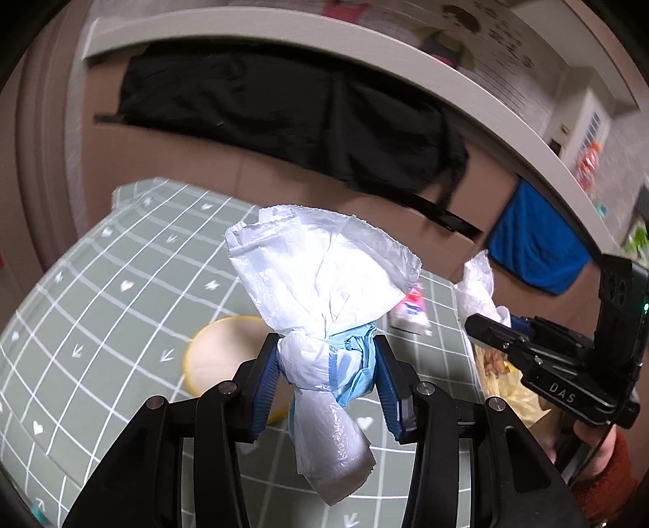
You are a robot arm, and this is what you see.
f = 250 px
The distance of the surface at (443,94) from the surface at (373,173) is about 16.6 centimeters.
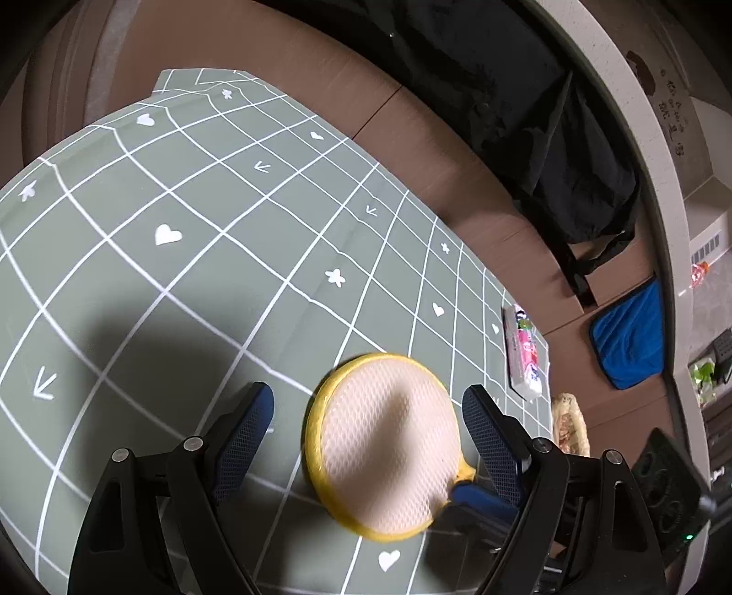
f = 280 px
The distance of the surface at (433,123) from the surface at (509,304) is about 26.3 centimeters.
